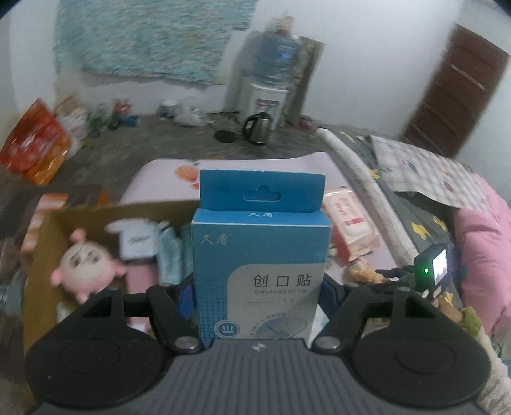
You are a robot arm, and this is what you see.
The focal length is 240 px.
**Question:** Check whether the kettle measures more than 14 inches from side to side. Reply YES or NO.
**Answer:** NO

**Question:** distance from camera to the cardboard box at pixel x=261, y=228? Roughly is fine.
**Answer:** 4 inches

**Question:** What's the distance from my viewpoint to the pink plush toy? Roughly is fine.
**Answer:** 11 inches

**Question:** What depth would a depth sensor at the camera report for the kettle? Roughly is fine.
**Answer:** 61 inches

